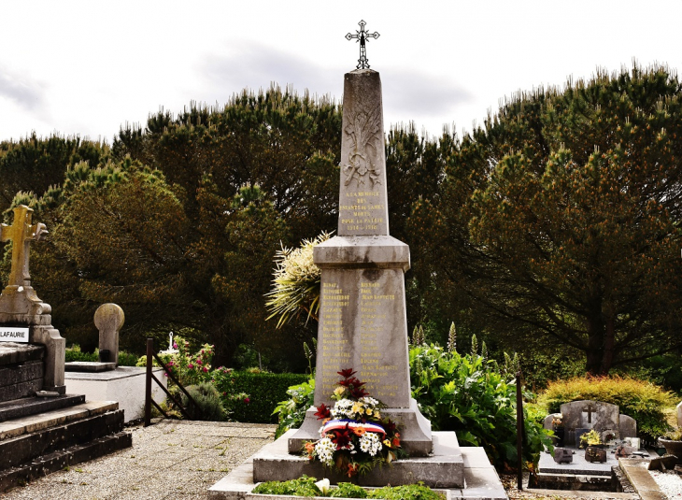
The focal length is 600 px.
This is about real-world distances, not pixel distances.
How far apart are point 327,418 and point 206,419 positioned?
6.63 meters

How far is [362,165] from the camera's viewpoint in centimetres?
592

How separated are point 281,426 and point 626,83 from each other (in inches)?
558

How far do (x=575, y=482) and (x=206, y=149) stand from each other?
14805 millimetres

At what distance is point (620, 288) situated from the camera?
1480cm

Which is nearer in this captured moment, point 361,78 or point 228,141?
point 361,78

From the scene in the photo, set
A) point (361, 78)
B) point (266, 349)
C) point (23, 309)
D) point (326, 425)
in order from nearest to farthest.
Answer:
1. point (326, 425)
2. point (361, 78)
3. point (23, 309)
4. point (266, 349)

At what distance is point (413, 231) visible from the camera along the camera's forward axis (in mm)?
17344

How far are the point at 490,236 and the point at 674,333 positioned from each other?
16.9 feet

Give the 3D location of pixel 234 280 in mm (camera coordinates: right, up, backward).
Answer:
(-2948, -850, -16656)

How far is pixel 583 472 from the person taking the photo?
10180mm

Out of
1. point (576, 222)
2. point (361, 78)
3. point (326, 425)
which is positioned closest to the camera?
point (326, 425)

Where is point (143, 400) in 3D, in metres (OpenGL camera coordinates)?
(-3.42, -2.61, -10.47)

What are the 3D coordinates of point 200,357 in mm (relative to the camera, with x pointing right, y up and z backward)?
(-2804, -2143, -12055)

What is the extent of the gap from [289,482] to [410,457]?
3.77 ft

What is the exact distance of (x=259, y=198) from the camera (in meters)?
17.2

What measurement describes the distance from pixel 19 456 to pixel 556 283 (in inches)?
486

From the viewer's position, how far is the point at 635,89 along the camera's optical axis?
16.2 meters

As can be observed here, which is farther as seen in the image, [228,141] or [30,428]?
[228,141]

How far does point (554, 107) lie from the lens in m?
17.5

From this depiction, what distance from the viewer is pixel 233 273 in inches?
672

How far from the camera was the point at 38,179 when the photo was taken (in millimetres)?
23500
